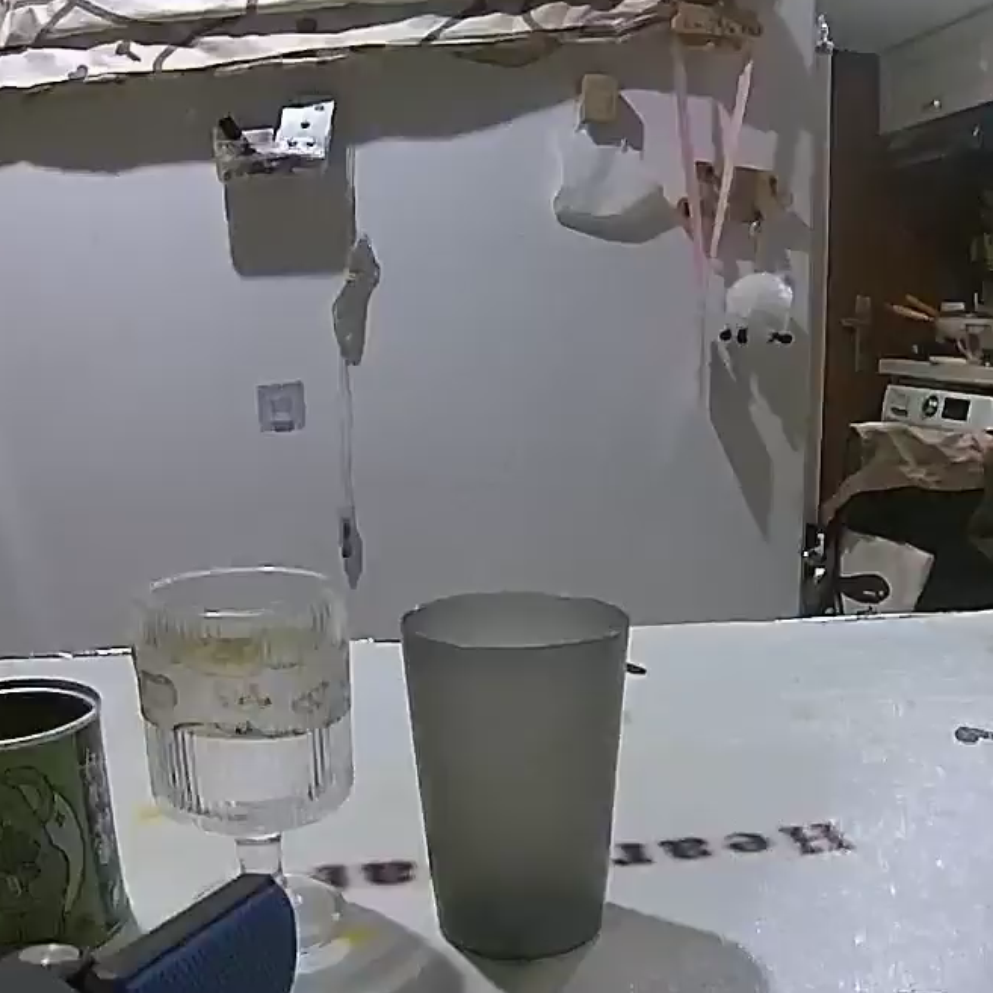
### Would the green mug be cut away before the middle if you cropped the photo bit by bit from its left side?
yes

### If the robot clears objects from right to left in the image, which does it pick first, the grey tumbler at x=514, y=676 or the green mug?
the grey tumbler

